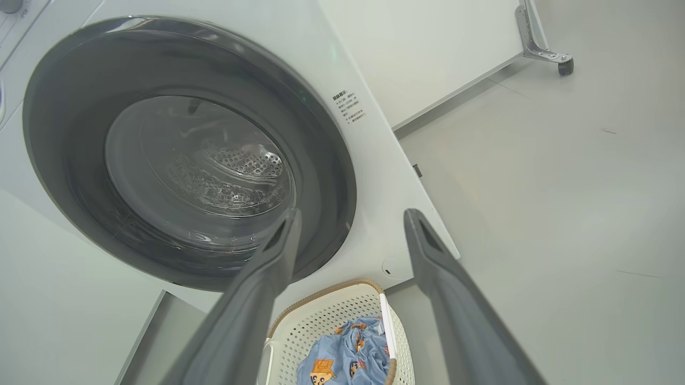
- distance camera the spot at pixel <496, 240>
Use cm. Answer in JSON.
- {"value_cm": 58.1}
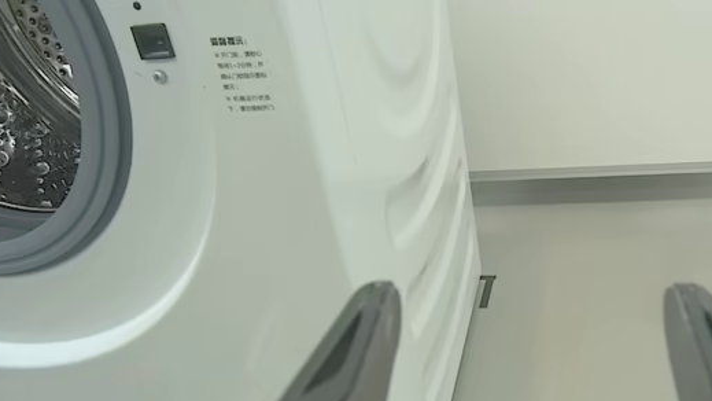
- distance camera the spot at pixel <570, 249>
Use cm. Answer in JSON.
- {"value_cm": 101.4}
